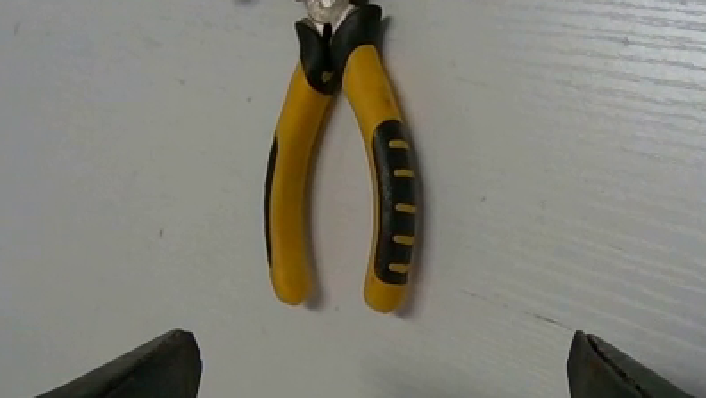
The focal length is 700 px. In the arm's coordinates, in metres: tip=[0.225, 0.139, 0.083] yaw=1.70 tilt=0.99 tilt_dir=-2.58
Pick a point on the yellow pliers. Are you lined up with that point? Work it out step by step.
Yellow pliers: at (337, 36)
Where the gripper would land if lowered straight down: (517, 321)
Offset right in the picture ≈ -0.056 m
Offset up in the picture ≈ 0.089 m
Picture right, in the arm's axes = (cos(yaw), sin(yaw)) = (cos(1.70), sin(1.70)) = (-0.129, 0.992)
Picture up, in the arm's axes = (-sin(yaw), cos(yaw)) = (-0.992, -0.129)
Move = offset right * picture right + offset up * picture up = -0.056 * (-0.129, 0.992) + 0.089 * (-0.992, -0.129) = (-0.081, -0.067) m
Target = tip + move = (0.225, 0.139) + (-0.081, -0.067) = (0.144, 0.072) m
Length of the move = sqrt((-0.081)^2 + (-0.067)^2) = 0.105 m
Lined up (within 0.02 m)? 0.105 >= 0.02, so no
